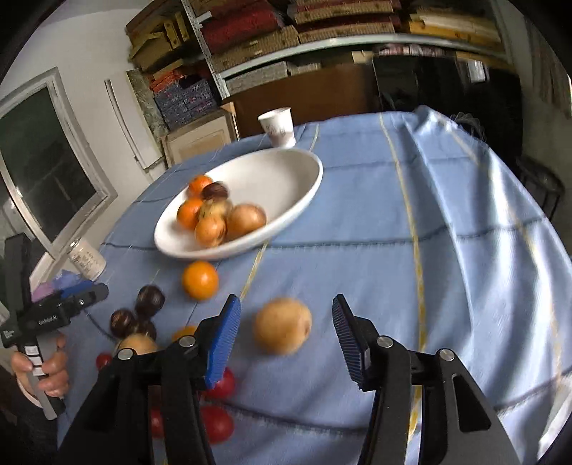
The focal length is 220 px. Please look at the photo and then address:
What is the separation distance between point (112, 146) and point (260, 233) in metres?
1.549

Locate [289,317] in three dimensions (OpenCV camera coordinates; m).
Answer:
(0.001, 0.050, 0.146)

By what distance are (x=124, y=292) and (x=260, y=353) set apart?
0.253 metres

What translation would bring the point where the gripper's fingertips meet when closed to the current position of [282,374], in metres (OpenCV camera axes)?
(-0.004, 0.058, 0.011)

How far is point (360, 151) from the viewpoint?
35.0 centimetres

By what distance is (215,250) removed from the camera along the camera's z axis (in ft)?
0.662

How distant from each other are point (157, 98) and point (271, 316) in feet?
6.187

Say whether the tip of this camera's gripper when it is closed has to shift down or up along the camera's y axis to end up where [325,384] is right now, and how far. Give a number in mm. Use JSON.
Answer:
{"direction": "down", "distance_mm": 59}

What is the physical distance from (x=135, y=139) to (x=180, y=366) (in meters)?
1.727

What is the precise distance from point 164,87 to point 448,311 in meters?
1.917

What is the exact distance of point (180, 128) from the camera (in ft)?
4.322

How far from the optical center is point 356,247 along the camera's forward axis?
0.205m

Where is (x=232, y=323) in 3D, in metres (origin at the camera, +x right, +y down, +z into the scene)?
(-0.027, 0.040, 0.103)

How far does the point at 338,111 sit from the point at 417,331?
1233mm

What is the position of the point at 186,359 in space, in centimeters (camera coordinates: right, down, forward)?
(-3.6, 4.1, 6.4)

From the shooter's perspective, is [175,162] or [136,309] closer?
[136,309]

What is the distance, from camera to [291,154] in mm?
337

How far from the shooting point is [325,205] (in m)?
0.266

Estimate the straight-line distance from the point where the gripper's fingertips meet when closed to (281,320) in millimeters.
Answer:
22

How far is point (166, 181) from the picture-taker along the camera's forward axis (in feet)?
1.910

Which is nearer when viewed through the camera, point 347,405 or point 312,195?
point 347,405

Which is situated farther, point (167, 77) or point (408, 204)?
point (167, 77)

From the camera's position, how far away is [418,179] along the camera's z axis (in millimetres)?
239

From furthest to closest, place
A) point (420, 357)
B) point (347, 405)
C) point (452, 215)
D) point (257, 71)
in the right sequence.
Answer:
point (257, 71) → point (452, 215) → point (347, 405) → point (420, 357)

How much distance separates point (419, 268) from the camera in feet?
0.539

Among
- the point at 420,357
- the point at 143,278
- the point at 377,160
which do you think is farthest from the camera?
the point at 377,160

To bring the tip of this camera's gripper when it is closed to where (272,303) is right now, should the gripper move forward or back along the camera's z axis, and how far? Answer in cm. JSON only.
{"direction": "forward", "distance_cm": 2.9}
